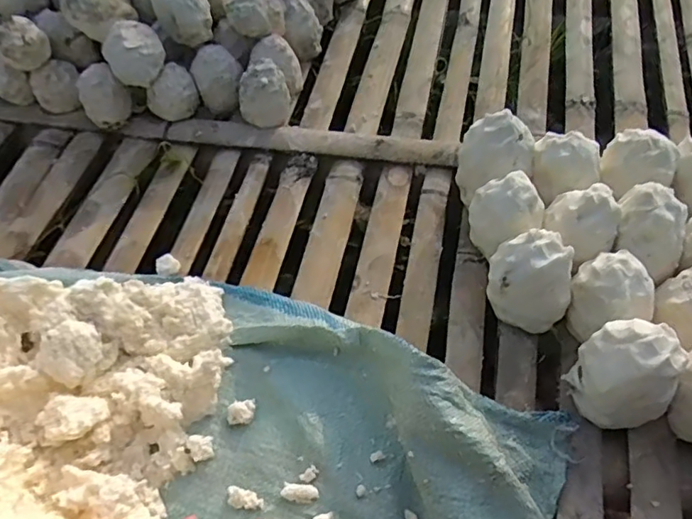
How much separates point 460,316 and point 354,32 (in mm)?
539

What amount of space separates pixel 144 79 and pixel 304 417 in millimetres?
489

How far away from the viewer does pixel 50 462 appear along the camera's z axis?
0.527 metres

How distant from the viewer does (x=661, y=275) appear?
0.552 metres

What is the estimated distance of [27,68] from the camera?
0.778 metres

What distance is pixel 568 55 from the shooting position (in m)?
0.824

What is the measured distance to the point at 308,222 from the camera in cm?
70.6

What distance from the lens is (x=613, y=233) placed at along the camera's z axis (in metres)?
0.555

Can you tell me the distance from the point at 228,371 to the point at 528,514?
0.331 meters

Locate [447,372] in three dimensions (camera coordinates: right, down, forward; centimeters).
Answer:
(9.3, 10.3, 49.0)

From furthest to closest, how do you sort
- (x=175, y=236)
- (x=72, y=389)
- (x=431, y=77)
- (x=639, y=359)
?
(x=431, y=77) → (x=175, y=236) → (x=72, y=389) → (x=639, y=359)

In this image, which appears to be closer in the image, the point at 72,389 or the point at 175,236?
the point at 72,389

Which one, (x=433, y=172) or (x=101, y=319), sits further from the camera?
(x=433, y=172)

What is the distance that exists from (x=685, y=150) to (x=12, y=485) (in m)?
0.736

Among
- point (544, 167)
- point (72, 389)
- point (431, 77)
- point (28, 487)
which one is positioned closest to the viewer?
point (28, 487)

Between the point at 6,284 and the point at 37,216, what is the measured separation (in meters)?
0.214

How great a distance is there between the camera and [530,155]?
0.626 metres

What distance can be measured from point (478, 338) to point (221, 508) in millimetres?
304

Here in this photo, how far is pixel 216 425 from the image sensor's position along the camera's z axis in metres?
0.569

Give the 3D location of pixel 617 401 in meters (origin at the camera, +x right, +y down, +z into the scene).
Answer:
(0.245, 0.128, 0.467)

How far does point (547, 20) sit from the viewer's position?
873mm

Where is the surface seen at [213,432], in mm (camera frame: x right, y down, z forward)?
(-129, 172, 566)

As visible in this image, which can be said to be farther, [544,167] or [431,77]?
[431,77]
